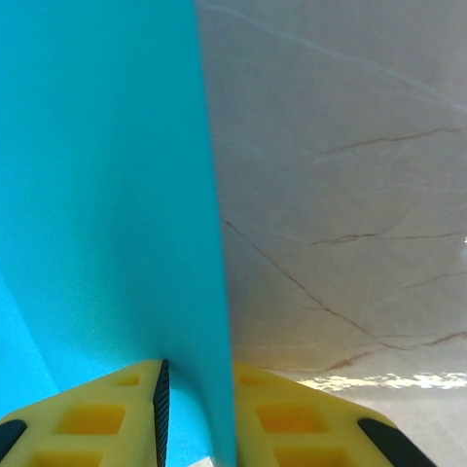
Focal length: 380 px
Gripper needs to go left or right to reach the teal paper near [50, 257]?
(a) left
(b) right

a

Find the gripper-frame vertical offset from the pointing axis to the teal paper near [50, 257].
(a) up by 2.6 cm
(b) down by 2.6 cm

a

